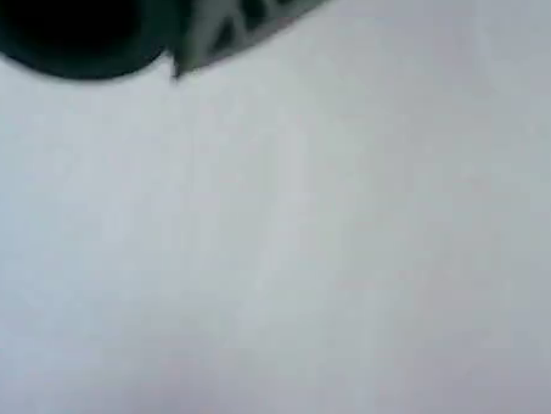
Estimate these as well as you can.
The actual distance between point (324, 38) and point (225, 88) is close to 1.5 inches.
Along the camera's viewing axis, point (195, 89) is 7.6 inches out.
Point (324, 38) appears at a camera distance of 7.1 inches.
